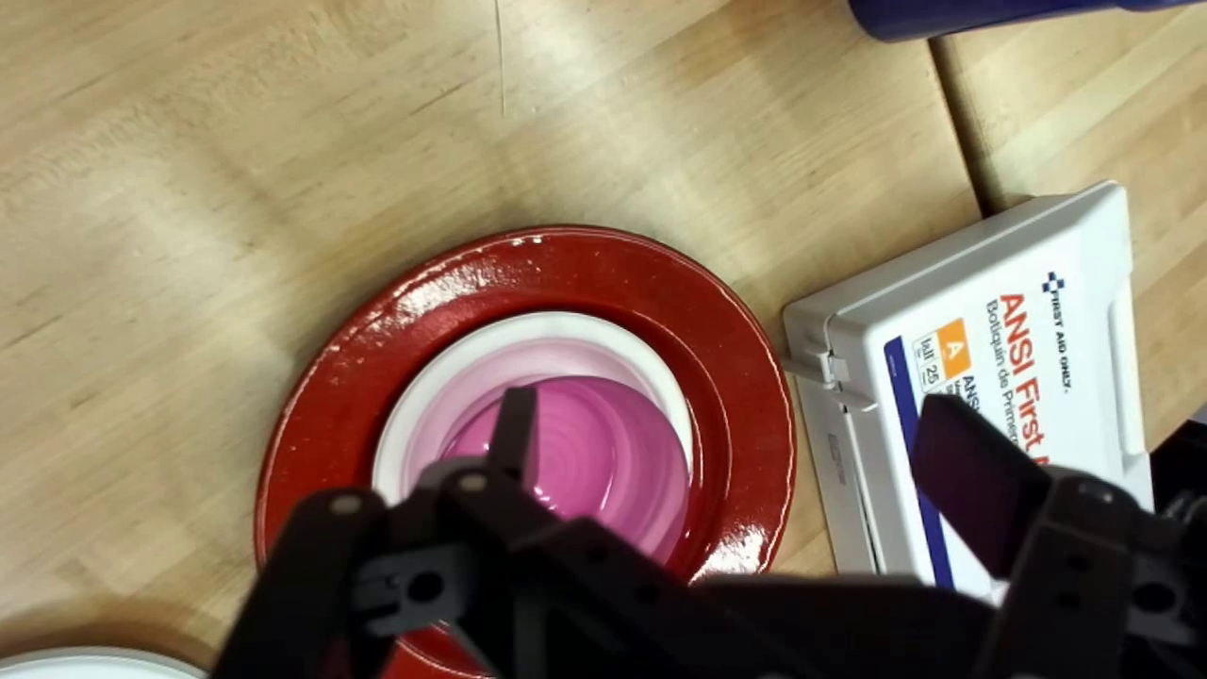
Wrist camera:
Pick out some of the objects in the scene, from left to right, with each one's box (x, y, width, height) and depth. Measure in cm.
1. red plate: [255, 226, 540, 453]; 34.5 cm
2. white plate: [372, 312, 321, 193]; 32.8 cm
3. pink bowl: [440, 377, 248, 186]; 33.8 cm
4. white first aid kit: [784, 183, 368, 416]; 34.4 cm

